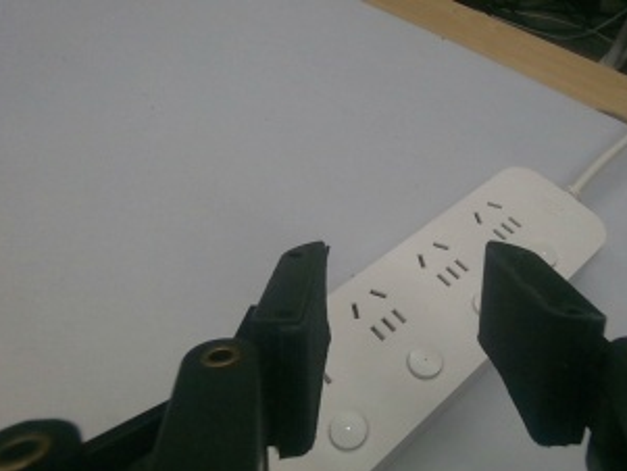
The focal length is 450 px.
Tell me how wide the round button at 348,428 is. 1.4 cm
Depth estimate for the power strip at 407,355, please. 19.1 cm
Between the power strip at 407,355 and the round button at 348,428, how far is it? 3.9 cm
